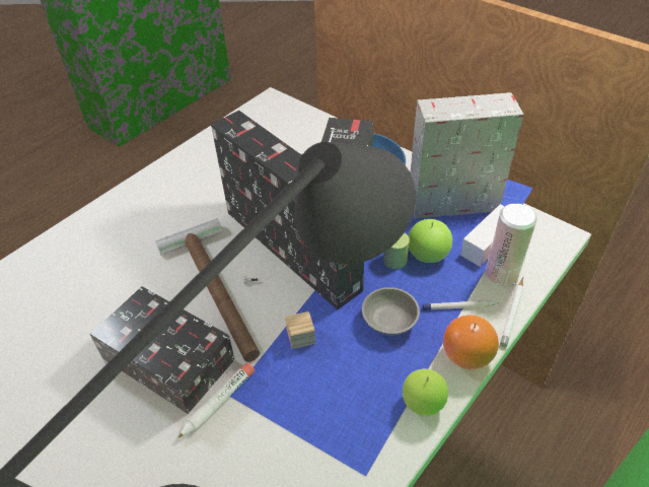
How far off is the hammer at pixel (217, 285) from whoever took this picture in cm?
about 94.2 cm
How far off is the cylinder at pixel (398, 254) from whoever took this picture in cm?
about 96.3 cm
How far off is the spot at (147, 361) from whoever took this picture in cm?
about 80.6 cm
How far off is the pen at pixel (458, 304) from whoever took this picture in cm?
about 92.4 cm
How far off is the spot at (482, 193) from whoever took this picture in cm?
about 103.8 cm
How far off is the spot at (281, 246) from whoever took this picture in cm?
about 97.5 cm
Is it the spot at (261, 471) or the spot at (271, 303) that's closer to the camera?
the spot at (261, 471)
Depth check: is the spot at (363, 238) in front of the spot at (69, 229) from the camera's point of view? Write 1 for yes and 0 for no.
1
